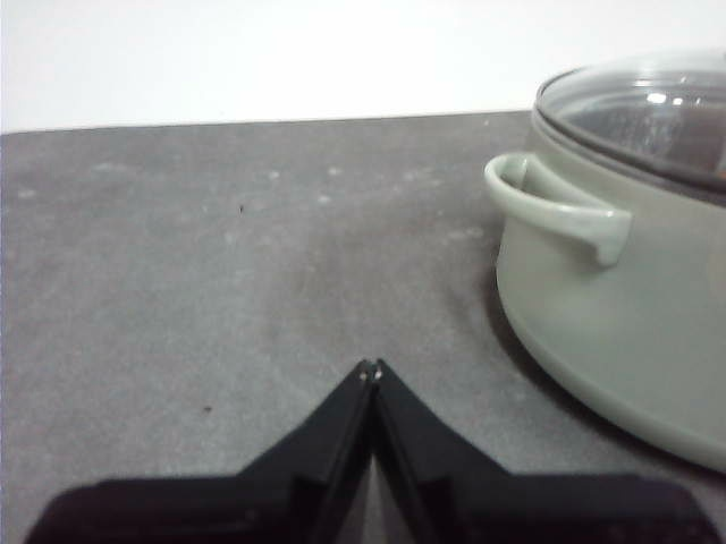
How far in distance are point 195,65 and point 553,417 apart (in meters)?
0.623

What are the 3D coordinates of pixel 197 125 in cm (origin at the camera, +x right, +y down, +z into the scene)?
(-23.4, -19.9, 69.7)

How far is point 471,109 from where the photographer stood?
755 millimetres

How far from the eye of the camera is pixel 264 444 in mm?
251

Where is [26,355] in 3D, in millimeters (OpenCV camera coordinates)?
(-203, 49, 305)

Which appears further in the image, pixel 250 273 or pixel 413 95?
pixel 413 95

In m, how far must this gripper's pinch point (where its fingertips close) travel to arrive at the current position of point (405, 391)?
0.024

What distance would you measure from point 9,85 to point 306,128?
37.7 cm

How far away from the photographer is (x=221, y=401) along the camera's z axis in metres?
0.275

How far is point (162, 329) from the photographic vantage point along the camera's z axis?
1.071 feet

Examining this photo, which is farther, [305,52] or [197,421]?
[305,52]

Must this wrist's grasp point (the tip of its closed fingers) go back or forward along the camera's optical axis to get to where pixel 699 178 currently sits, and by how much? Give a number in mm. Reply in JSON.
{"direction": "forward", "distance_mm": 47}

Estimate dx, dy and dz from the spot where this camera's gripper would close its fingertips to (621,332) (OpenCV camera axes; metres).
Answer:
(0.105, -0.002, 0.084)

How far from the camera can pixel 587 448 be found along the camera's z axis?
25.1 centimetres

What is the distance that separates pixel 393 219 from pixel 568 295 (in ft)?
0.797

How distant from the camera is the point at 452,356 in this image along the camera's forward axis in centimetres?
30.6

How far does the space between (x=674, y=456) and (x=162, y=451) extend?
0.800ft

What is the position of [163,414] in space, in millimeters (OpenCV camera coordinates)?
(-107, 73, 267)

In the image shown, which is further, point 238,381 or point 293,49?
point 293,49

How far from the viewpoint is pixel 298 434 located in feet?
0.301

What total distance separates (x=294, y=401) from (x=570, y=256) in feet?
0.514

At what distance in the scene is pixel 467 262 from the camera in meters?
0.397

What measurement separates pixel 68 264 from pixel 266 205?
0.551 ft

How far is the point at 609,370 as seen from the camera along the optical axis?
0.226 meters

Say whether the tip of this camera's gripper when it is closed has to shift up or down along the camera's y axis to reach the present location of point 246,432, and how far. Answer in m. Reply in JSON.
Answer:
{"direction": "down", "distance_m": 0.053}

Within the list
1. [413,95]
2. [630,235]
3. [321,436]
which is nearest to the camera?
[321,436]

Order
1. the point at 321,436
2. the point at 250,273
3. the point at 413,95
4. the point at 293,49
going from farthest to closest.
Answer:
the point at 413,95
the point at 293,49
the point at 250,273
the point at 321,436
